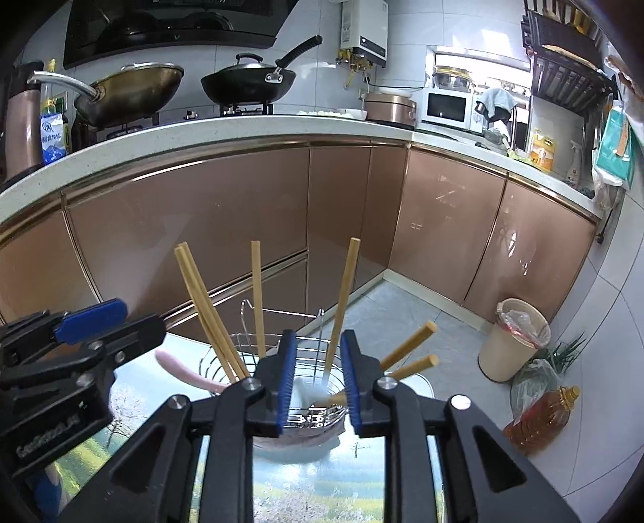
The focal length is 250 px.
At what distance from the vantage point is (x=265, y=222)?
22.69 inches

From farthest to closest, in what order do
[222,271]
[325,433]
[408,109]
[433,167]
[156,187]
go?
[408,109] > [433,167] > [222,271] > [156,187] > [325,433]

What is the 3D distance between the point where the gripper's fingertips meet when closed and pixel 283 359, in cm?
3.7

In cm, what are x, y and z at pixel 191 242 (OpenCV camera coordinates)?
(-25.8, -5.7, 45.3)

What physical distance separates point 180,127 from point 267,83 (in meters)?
0.384

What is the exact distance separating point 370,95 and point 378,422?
1586 mm

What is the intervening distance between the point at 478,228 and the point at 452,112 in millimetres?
807

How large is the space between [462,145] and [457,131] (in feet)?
1.790

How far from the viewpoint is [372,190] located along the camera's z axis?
86.1 centimetres

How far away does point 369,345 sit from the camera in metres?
0.959

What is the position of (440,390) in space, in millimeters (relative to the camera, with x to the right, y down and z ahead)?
(454, 446, 767)

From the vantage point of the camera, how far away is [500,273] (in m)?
0.835

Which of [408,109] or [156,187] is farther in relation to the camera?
[408,109]

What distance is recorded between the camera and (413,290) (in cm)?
122.0

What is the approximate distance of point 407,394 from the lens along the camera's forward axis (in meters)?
0.069

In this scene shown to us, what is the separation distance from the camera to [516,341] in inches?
25.12

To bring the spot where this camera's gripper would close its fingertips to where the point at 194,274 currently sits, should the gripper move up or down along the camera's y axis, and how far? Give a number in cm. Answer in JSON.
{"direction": "up", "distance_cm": 3.3}

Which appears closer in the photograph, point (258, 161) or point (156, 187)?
point (156, 187)

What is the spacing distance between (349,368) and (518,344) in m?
0.915

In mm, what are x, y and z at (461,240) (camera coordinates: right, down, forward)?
(611, -131, 924)

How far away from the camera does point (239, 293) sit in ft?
1.983

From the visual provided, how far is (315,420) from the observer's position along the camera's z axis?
0.711ft

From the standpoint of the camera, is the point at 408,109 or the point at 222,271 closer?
the point at 222,271

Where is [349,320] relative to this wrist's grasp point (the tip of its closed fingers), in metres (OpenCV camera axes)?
(0.137, 0.185, 0.947)

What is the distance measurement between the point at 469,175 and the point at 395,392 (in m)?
1.010

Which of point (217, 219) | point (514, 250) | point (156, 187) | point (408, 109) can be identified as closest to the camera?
point (156, 187)

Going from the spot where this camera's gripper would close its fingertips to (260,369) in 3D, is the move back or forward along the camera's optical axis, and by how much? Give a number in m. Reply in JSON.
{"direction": "back", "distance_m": 0.040}
